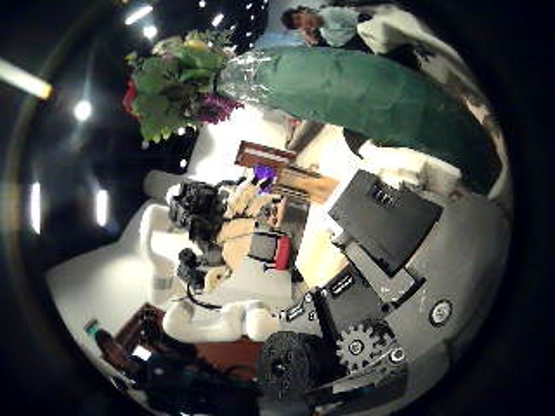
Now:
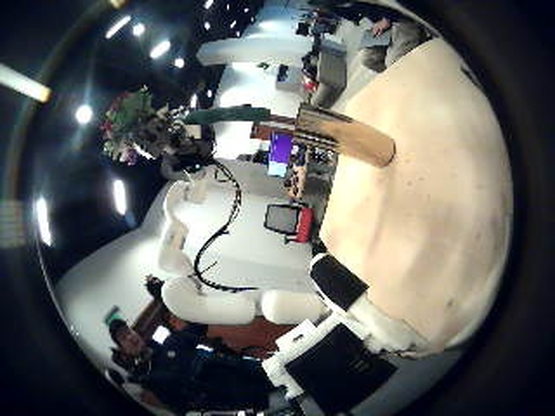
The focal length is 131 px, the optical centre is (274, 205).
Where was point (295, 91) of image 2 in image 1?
[281, 123]
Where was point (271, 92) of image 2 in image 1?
[257, 122]
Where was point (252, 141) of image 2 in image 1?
[236, 168]
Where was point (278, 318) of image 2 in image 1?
[259, 334]
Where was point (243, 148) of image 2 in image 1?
[227, 174]
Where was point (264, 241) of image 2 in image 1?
[245, 269]
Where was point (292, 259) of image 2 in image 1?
[271, 286]
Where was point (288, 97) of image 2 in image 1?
[274, 128]
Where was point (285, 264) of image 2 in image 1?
[264, 291]
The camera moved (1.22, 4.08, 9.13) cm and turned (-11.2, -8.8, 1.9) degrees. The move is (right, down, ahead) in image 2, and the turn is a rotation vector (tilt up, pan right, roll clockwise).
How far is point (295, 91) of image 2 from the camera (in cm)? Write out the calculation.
Same point in image 1: (281, 123)
Lens distortion: too large to triangulate
Depth by eye ≈ 306.7 cm
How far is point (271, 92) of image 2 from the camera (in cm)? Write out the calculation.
Same point in image 1: (257, 122)
Lens distortion: too large to triangulate
Depth by eye ≈ 312.1 cm
